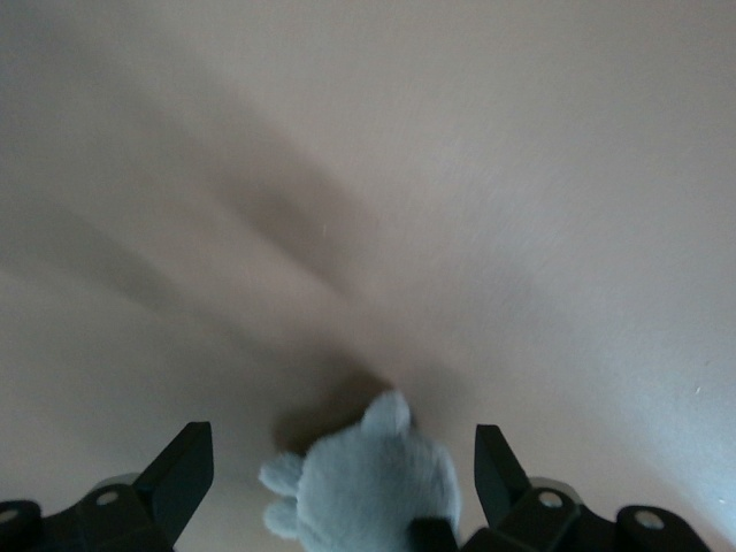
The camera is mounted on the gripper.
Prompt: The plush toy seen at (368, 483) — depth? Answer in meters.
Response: The depth is 0.198 meters.

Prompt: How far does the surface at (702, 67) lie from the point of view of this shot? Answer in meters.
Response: Maybe 0.192 meters.

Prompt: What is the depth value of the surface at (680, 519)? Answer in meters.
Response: Roughly 0.098 meters.

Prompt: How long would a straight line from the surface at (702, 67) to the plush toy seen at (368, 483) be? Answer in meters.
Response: About 0.234 meters.

